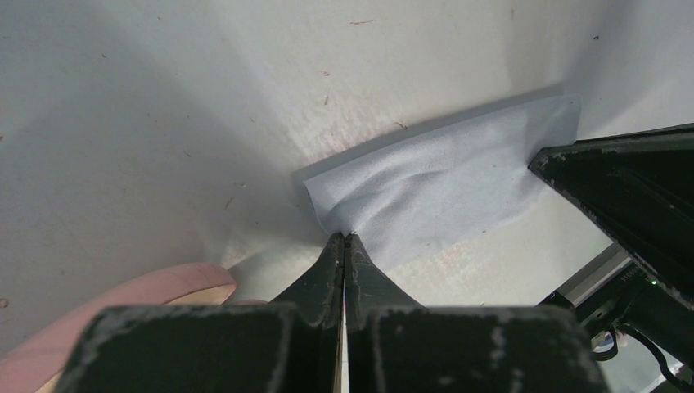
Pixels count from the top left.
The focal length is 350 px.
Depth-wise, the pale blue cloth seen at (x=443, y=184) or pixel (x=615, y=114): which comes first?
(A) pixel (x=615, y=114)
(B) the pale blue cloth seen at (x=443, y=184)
B
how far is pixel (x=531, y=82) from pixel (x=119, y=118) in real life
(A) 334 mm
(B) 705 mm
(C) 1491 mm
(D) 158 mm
D
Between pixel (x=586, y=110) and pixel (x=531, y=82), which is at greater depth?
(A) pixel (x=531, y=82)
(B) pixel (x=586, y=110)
B
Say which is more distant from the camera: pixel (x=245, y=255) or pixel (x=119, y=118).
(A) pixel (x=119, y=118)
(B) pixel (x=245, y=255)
B
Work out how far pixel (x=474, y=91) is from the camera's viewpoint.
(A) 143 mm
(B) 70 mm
A
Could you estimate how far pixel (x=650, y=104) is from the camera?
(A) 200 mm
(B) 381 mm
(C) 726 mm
A
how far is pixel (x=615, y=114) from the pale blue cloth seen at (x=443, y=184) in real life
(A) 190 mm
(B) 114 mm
B
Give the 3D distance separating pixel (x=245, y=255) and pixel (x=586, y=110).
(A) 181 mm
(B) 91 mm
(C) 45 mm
A
